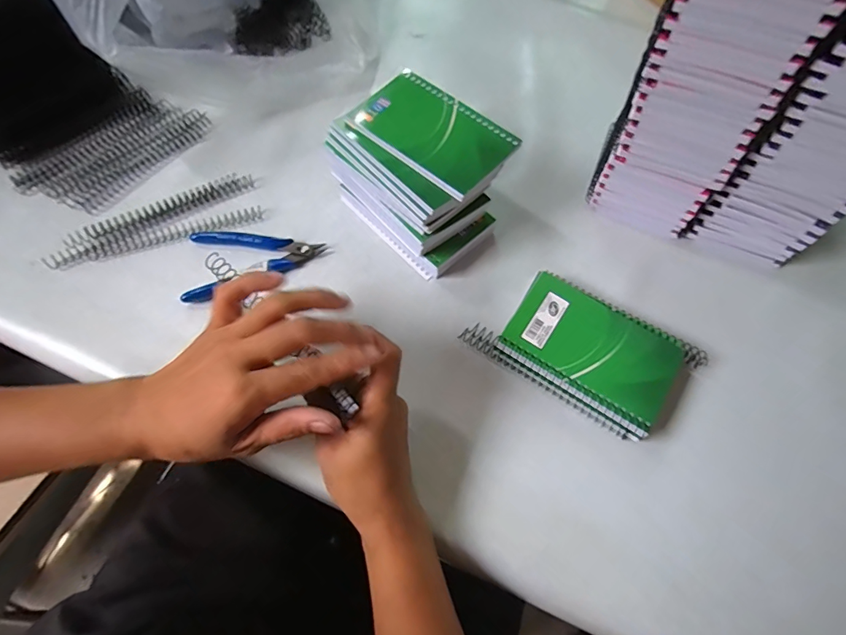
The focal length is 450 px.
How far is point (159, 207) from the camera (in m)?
0.42
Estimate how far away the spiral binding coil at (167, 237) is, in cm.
41.7
